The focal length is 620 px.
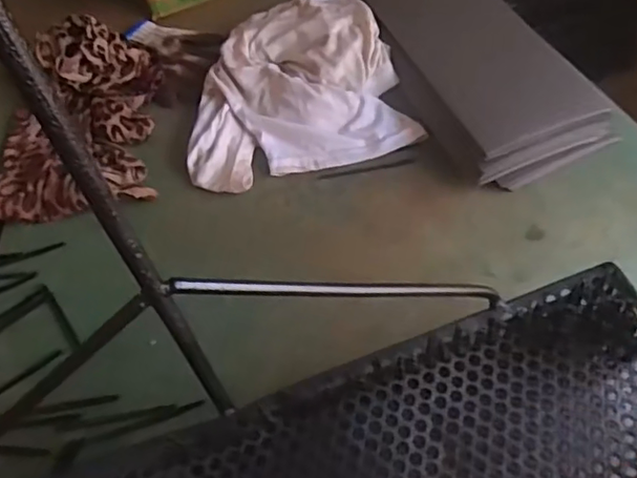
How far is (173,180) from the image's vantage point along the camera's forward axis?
656mm

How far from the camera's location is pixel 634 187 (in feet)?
2.04

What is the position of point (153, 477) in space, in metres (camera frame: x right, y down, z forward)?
(-0.108, 0.154, 0.418)

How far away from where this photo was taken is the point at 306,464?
41.7cm

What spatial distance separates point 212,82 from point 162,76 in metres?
0.08

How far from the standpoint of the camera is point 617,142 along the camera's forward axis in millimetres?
646

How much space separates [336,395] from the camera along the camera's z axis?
17.01 inches

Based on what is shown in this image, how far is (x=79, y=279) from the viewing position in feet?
1.95

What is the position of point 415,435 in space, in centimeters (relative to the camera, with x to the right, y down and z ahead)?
(6.3, 12.6, 41.8)

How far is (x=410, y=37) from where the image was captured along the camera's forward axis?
2.613ft

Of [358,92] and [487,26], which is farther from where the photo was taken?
[487,26]

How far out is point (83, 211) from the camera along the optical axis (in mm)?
623

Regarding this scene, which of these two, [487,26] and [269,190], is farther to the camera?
[487,26]

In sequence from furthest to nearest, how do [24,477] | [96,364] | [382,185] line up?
[382,185]
[96,364]
[24,477]

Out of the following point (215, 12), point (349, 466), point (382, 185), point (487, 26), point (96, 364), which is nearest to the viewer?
point (349, 466)

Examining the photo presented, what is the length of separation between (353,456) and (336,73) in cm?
41.6

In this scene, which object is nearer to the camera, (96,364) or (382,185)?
(96,364)

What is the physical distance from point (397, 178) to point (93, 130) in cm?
34.1

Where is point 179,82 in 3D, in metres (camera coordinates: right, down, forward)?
(-0.172, -0.195, 0.749)

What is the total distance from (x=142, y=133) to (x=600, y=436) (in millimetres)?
522

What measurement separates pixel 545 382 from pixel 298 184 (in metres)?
0.32

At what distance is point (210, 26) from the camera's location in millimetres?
877

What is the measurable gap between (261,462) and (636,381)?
0.26 meters
